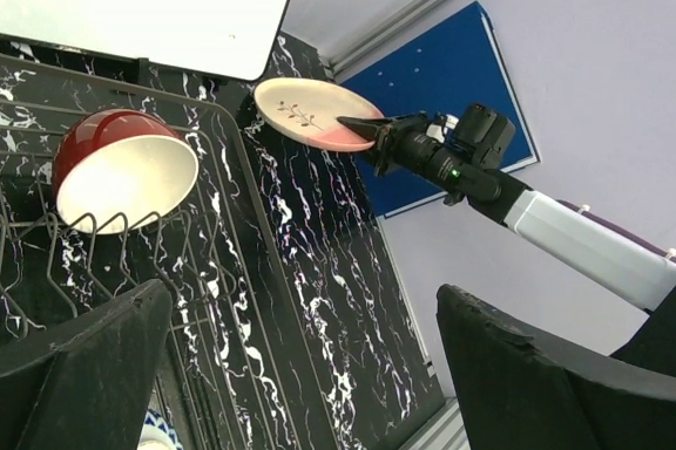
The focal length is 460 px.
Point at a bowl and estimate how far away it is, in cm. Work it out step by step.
Position in the image: (120, 162)
Edge pixels: (53, 171), (197, 171)
Size in pixels = 197 − 53 = 144 px
True size ≈ 11.1 cm
Distance = focal length × true size / size in pixels = 460 × 11.1 / 144 = 35.5 cm
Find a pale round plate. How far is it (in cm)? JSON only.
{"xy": [303, 109], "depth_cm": 70.3}
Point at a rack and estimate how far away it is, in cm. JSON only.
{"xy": [40, 273], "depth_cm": 37.4}
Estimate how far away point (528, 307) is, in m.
0.80
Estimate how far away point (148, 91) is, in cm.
52.0
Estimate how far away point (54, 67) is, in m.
0.44
